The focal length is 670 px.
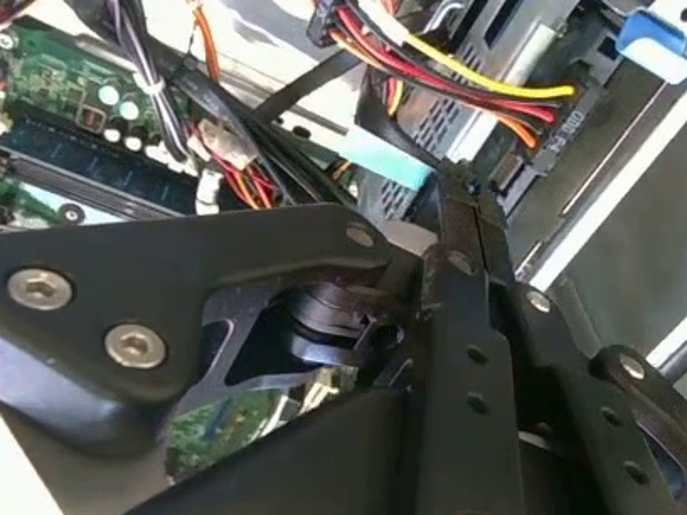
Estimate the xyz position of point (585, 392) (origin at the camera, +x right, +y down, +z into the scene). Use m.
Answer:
(0.034, 0.019, 0.091)

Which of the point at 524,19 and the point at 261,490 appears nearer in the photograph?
the point at 261,490

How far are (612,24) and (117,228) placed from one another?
0.12m

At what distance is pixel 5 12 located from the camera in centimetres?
25.8

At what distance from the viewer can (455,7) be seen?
20.5cm

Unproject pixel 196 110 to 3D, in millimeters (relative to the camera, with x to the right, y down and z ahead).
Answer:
(-55, -56, 258)

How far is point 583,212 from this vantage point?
0.17 m

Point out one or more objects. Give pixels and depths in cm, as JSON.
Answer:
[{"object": "black plug", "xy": [553, 138], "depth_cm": 15.1}, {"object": "light-blue strip", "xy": [384, 157], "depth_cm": 15.9}]

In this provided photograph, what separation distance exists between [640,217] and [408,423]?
0.20 meters

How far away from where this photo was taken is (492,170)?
0.17 m

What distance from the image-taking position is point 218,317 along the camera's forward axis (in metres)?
0.09

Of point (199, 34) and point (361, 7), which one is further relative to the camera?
point (199, 34)

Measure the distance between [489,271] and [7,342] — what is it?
0.08m

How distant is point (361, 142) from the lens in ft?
0.52

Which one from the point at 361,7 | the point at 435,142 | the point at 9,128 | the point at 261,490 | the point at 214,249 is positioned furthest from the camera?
the point at 9,128

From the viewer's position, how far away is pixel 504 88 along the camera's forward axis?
153 millimetres

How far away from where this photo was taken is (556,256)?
181 millimetres

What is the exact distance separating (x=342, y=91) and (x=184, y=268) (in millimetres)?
236
